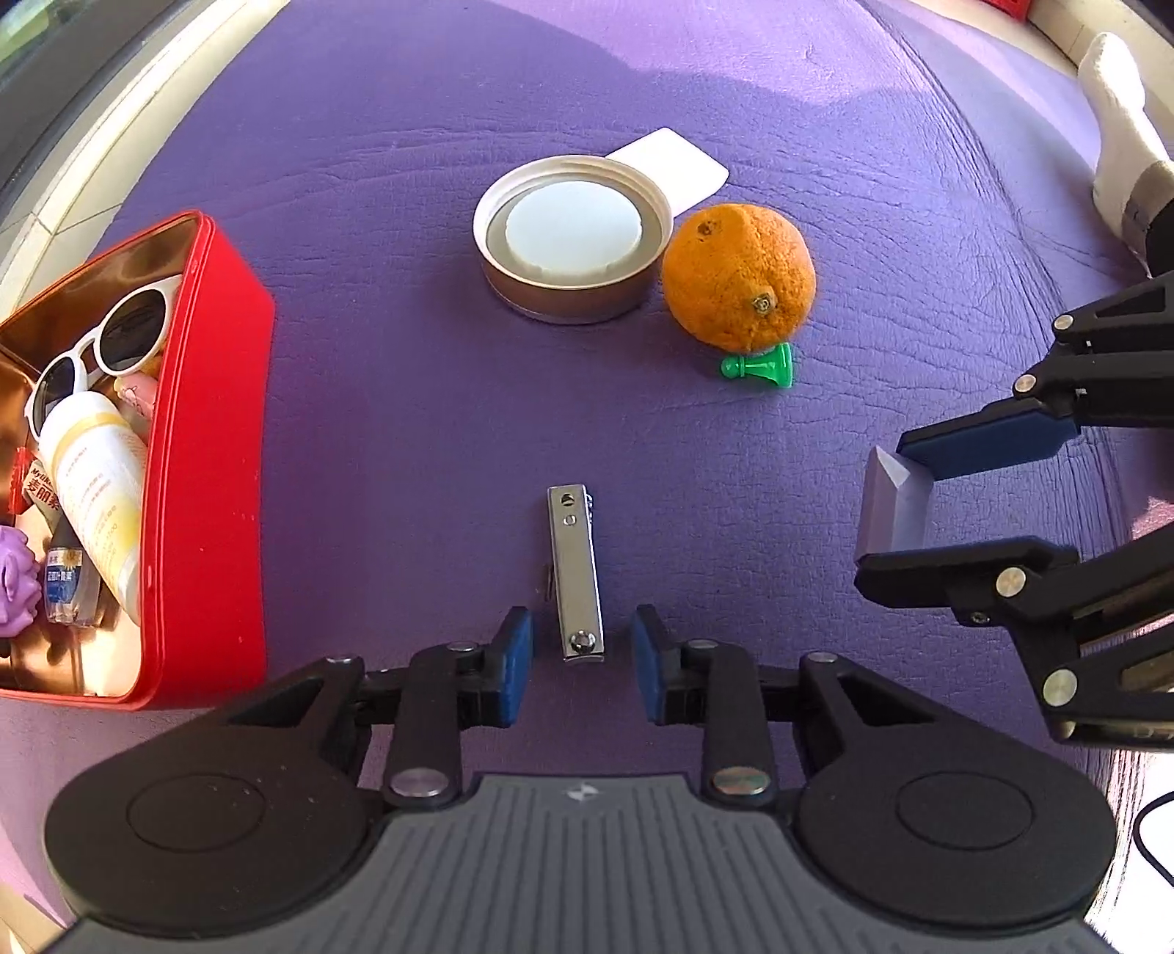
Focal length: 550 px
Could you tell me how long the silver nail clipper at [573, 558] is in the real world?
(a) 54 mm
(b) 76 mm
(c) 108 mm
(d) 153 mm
(a) 54 mm

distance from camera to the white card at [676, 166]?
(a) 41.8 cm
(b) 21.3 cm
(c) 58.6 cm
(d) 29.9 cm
(b) 21.3 cm

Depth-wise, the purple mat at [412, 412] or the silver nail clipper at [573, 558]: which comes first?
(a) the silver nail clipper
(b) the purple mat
(a) the silver nail clipper

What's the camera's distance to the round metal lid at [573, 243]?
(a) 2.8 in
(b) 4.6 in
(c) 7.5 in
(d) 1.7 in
(c) 7.5 in

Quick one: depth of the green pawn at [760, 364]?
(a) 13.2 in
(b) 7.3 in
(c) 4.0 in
(b) 7.3 in

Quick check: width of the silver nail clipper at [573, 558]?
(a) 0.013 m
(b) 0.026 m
(a) 0.013 m

